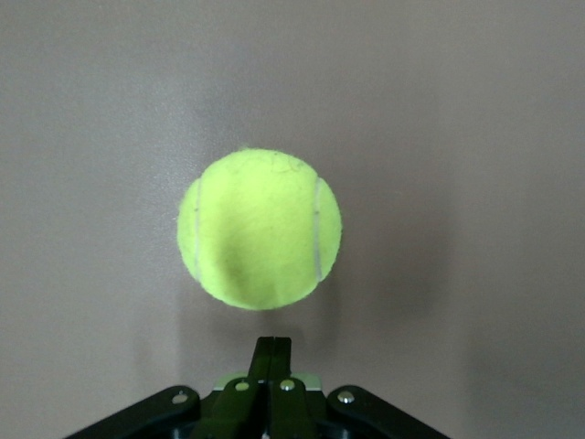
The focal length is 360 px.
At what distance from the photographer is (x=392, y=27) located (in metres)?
0.179

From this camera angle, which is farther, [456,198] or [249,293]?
[456,198]

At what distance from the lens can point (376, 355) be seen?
0.604 ft

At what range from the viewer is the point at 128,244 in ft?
0.562

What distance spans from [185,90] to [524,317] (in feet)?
0.699

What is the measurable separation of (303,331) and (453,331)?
0.264 feet

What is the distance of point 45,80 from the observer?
16.5 cm

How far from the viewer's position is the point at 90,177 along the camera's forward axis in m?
0.169

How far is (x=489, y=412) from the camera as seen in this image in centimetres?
19.1

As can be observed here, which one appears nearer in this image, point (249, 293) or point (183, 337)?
point (249, 293)

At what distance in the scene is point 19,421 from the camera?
0.169m

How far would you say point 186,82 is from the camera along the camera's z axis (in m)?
0.171

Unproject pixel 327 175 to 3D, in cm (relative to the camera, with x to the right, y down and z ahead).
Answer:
(1.6, -2.4, 17.9)

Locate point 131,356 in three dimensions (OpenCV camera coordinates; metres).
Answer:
(-0.081, 0.065, 0.173)

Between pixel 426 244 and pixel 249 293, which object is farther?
pixel 426 244

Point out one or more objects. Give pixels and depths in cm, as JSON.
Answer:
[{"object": "ball", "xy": [260, 230], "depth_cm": 12.6}]

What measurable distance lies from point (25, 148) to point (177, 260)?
0.088 metres

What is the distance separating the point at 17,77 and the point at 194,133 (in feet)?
0.276
